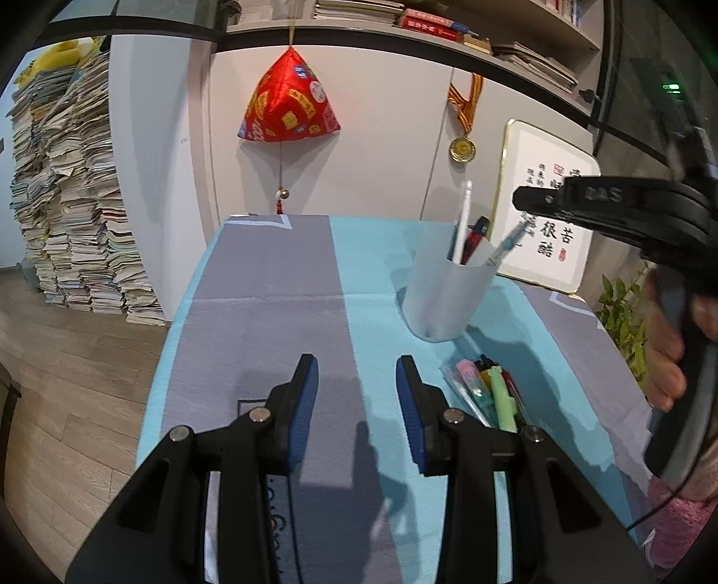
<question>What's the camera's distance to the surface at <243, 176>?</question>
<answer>The surface at <243, 176> sits about 55.4 centimeters away.</answer>
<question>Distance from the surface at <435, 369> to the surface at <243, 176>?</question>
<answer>About 57.2 centimeters, straight-line.</answer>
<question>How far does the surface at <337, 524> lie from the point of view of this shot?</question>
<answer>It's about 13.2 centimeters away.</answer>
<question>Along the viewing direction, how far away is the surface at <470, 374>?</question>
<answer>Roughly 22.1 centimeters.</answer>
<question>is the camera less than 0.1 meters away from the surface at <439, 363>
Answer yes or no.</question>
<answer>No</answer>
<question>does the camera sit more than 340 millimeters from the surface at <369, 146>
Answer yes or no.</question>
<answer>Yes</answer>
